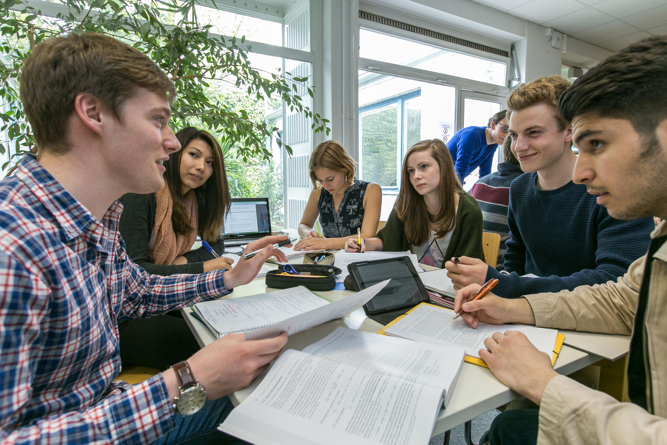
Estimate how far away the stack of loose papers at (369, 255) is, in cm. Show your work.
Opposite edges: (335, 266), (416, 255)
True span ≈ 35.3 cm
Apparent span = √((416 − 335)² + (266 − 255)²) = 82 px
Focal length ≈ 370 px
Depth = focal length × true span ÷ apparent span = 370 × 35.3 ÷ 82 = 159.3 cm
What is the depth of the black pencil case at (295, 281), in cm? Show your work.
Opposite edges: (266, 275), (335, 278)
True span ≈ 24.0 cm
Apparent span = √((335 − 266)² + (278 − 275)²) = 69 px
Depth = focal length × true span ÷ apparent span = 370 × 24.0 ÷ 69 = 128.7 cm
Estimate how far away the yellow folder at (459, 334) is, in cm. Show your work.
Opposite edges: (385, 325), (556, 360)
True span ≈ 37.0 cm
Apparent span = √((556 − 385)² + (360 − 325)²) = 175 px
Depth = focal length × true span ÷ apparent span = 370 × 37.0 ÷ 175 = 78.2 cm
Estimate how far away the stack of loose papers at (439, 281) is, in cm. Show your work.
Opposite edges: (418, 273), (454, 298)
True span ≈ 15.3 cm
Apparent span = √((454 − 418)² + (298 − 273)²) = 44 px
Depth = focal length × true span ÷ apparent span = 370 × 15.3 ÷ 44 = 128.7 cm
